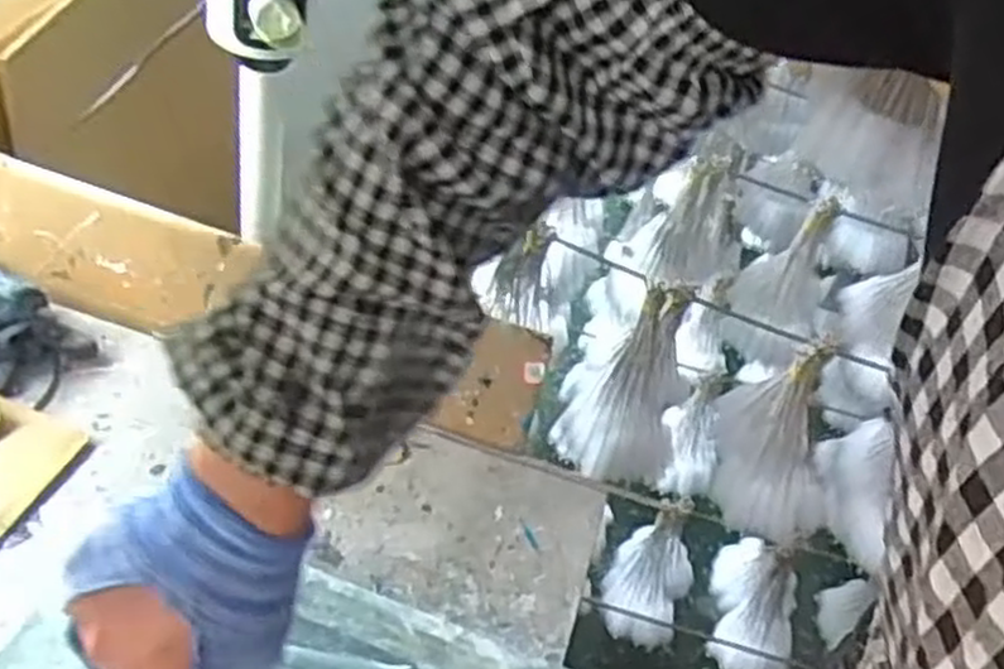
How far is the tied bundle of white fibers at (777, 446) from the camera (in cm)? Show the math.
Endpoints: (800, 355), (789, 545)
Physical span ≈ 19.4 cm
Span in the image = √((800 - 789)² + (545 - 355)²) = 190 px
Focal length ≈ 960 px
Depth = focal length · physical span / span in the image = 960 · 19.4 / 190 = 98.0 cm
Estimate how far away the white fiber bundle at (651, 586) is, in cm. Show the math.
Endpoints: (674, 504), (626, 641)
Physical span ≈ 19.9 cm
Span in the image = √((674 - 626)² + (641 - 504)²) = 145 px
Depth = focal length · physical span / span in the image = 960 · 19.9 / 145 = 131.8 cm
